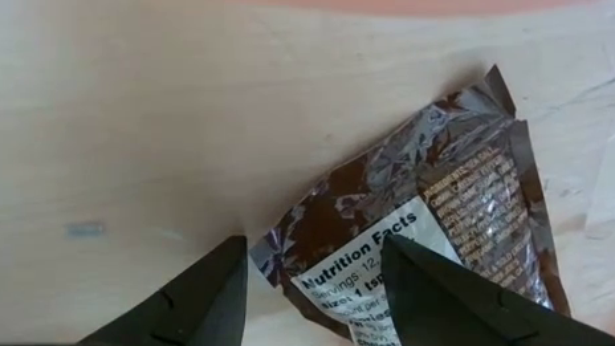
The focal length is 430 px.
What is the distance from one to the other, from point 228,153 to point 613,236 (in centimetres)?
14.3

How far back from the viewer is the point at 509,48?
0.11 metres

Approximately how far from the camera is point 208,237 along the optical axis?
0.10 m

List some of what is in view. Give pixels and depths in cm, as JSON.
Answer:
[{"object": "brown crinkled foil food packet", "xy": [477, 212], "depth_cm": 10.8}]

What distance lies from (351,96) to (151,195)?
0.05 metres

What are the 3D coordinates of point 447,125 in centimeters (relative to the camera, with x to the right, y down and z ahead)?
(3.3, -1.1, 10.6)

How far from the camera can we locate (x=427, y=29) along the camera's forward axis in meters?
0.10

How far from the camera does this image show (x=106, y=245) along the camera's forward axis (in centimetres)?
9.3

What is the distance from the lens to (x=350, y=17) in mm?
93

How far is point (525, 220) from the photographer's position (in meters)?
0.12

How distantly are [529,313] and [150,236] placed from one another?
0.247 feet

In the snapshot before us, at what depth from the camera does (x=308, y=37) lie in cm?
9.1

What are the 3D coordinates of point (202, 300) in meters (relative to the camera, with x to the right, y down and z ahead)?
(-0.018, 0.021, 0.070)

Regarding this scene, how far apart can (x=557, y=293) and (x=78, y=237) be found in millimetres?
133

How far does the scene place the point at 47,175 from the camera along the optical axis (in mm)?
82
